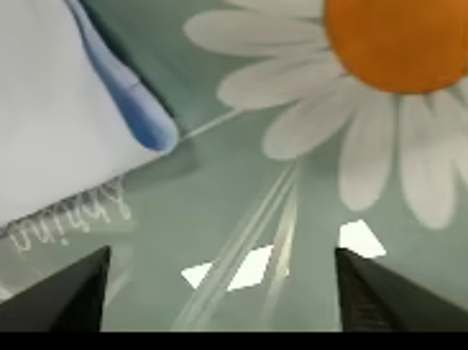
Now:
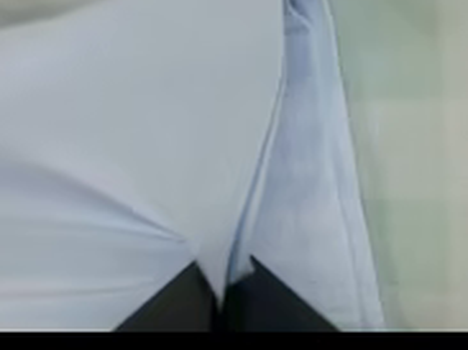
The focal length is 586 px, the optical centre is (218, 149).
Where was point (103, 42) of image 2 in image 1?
out of view
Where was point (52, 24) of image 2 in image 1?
out of view
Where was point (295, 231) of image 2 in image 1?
out of view
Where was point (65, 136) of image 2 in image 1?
out of view
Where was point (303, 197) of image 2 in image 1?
out of view
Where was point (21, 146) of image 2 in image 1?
out of view
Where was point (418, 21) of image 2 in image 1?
out of view
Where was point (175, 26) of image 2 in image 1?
out of view
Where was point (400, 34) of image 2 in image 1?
out of view
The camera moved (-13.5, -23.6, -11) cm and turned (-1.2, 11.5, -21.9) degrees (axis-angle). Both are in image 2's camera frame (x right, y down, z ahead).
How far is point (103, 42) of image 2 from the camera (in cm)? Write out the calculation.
Same point in image 1: out of view, so can't triangulate
Estimated depth ≈ 25.0 cm
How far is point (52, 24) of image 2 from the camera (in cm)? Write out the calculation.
Same point in image 1: out of view, so can't triangulate
Estimated depth ≈ 26.3 cm
